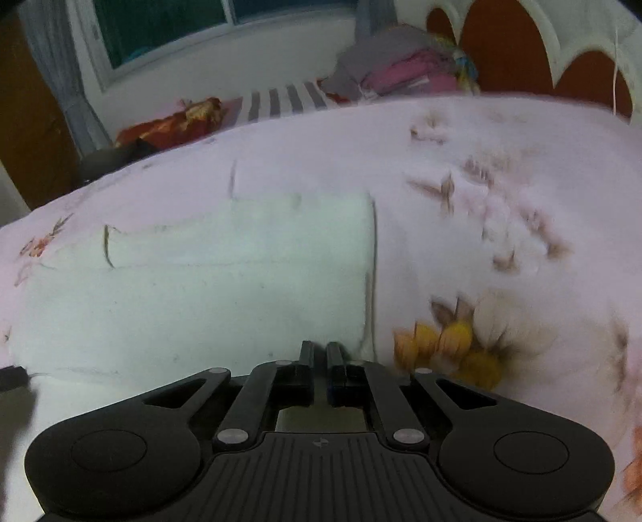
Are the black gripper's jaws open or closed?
closed

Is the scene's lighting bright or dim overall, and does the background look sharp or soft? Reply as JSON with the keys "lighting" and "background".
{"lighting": "dim", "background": "soft"}

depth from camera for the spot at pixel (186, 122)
~98.4 centimetres.

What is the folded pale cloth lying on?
a floral-patterned sheet

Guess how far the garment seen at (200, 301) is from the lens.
~19.2 centimetres.

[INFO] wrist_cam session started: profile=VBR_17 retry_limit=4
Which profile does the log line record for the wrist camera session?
The log line records the profile VBR_17.

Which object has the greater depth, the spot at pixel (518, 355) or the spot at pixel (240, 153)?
The spot at pixel (240, 153).

